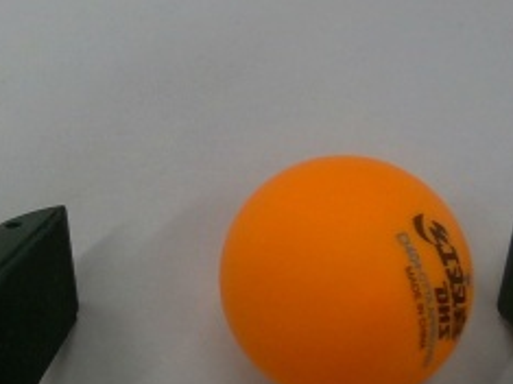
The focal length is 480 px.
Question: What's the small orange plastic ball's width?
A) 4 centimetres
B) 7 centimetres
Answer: A) 4 centimetres

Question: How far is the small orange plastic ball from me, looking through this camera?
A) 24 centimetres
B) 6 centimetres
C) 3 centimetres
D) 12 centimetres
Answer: B) 6 centimetres

